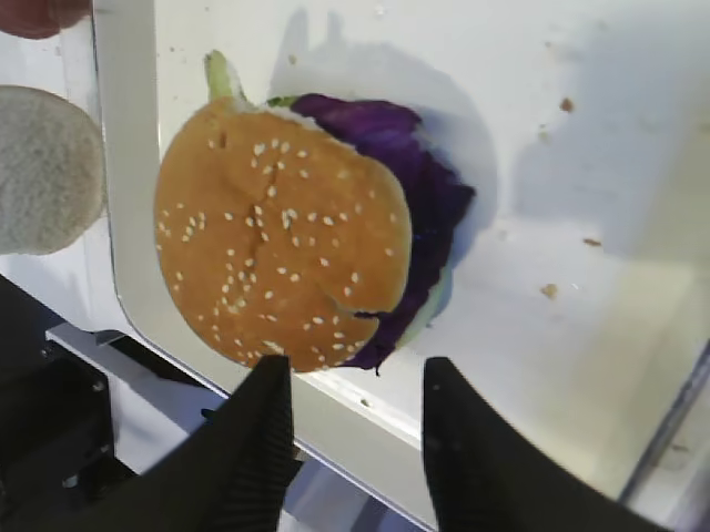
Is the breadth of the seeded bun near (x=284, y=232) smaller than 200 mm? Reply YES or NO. YES.
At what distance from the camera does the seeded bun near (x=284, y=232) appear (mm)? 157 mm.
